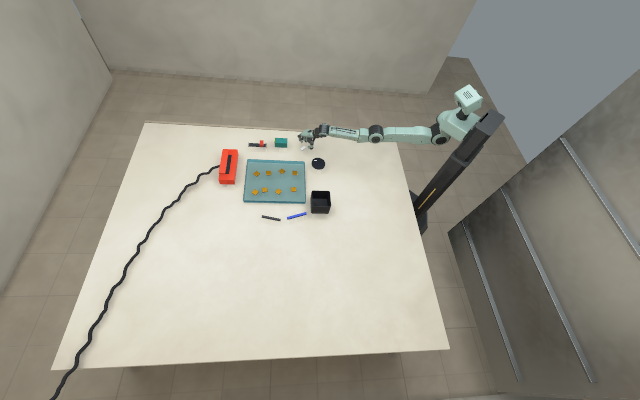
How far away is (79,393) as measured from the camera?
5.869ft

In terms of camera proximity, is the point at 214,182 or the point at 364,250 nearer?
the point at 364,250

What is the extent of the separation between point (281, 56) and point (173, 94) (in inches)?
52.15

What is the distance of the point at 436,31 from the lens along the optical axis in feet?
10.490

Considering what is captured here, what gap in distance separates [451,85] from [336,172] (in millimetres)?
3112

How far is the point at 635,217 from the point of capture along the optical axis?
1149mm

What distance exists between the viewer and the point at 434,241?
271.5cm

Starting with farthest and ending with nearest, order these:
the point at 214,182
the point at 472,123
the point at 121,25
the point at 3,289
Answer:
the point at 121,25
the point at 3,289
the point at 214,182
the point at 472,123

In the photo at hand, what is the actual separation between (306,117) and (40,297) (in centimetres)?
282.6

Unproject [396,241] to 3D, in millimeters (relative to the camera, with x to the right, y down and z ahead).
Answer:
(488, 265, 1820)

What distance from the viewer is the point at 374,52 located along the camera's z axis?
3.368 meters

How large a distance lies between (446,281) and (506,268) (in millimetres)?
783

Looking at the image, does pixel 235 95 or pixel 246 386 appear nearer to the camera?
pixel 246 386

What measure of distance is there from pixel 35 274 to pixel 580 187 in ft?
11.443

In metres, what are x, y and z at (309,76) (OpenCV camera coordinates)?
(-0.132, -1.556, 3.591)

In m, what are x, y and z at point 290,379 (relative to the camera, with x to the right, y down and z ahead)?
(-0.205, 1.245, 1.976)

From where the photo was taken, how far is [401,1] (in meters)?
2.919

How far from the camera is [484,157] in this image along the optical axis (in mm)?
3424

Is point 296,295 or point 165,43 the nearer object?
point 296,295

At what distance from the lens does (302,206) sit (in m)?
1.864

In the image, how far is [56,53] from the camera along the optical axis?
2450mm

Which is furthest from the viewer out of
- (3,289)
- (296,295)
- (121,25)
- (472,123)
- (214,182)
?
(121,25)

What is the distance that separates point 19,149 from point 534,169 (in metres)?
3.497
